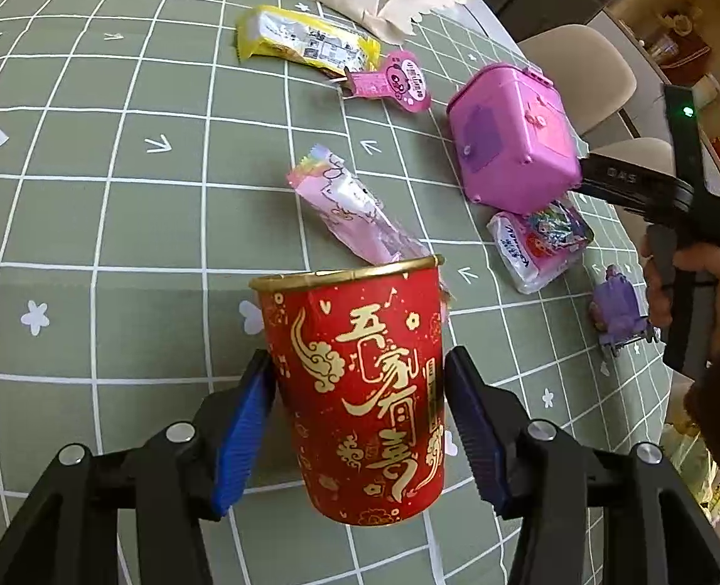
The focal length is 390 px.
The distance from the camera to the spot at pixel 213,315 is 6 in.
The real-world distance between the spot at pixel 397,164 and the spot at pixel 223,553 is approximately 9 in.
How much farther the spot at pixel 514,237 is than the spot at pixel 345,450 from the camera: 6 in.
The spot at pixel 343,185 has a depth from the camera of 7 in.
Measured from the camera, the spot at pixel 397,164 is 10 in away.
